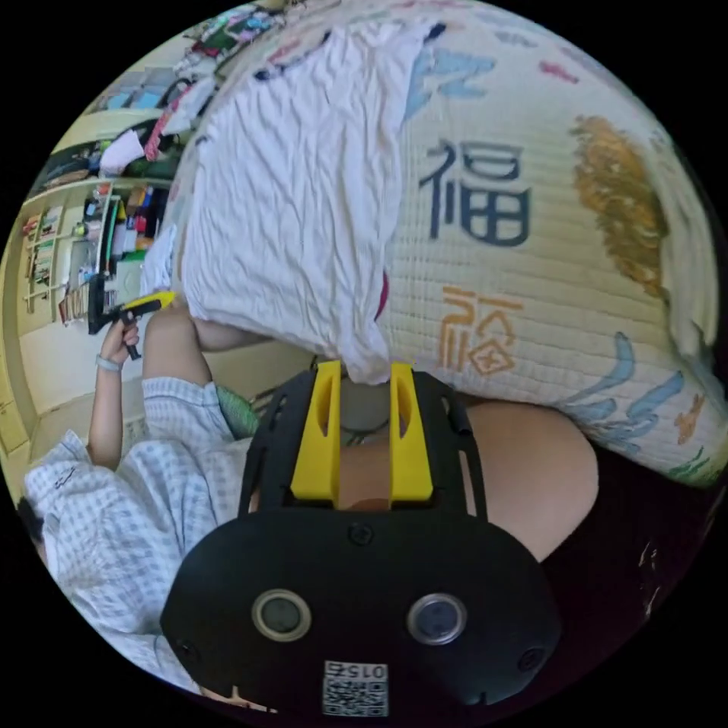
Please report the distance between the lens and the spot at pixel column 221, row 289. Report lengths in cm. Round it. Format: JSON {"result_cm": 25}
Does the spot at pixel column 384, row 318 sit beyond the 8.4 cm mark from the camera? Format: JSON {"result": true}
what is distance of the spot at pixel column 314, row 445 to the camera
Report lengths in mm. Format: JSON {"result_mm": 72}
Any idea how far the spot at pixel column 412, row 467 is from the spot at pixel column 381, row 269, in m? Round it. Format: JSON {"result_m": 0.13}
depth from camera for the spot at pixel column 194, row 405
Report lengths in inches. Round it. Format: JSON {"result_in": 12}
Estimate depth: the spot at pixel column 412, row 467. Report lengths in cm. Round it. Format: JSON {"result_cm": 6}
